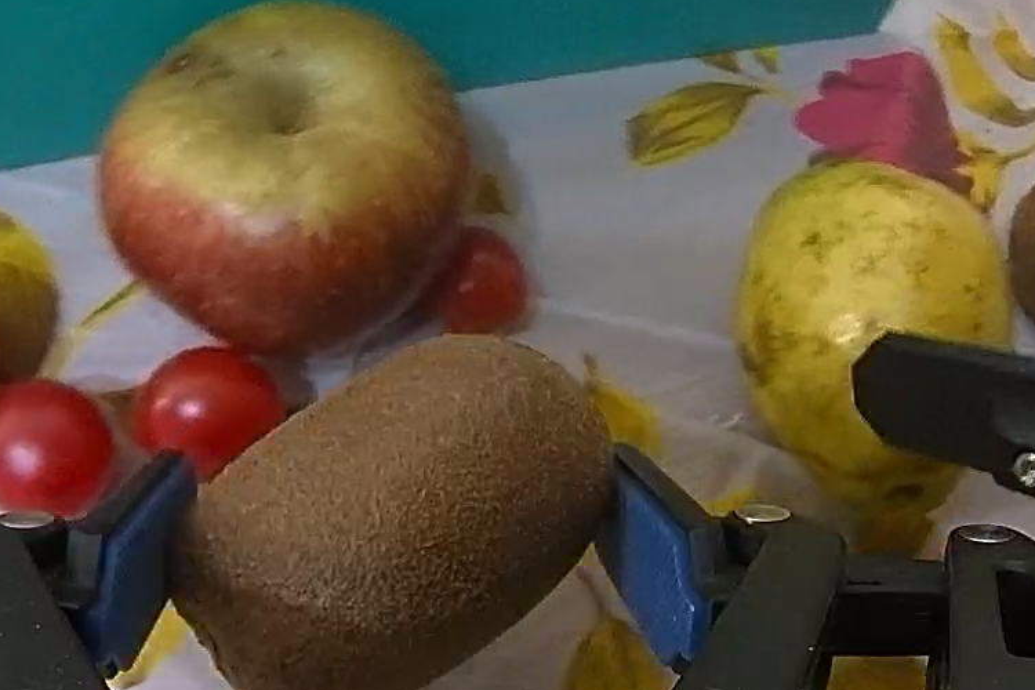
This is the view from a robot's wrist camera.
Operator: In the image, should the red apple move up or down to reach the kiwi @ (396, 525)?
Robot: Down
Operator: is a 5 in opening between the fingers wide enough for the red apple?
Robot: Yes
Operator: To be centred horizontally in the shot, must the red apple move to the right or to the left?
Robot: Right
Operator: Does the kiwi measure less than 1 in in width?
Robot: No
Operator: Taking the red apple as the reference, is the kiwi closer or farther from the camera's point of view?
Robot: Closer
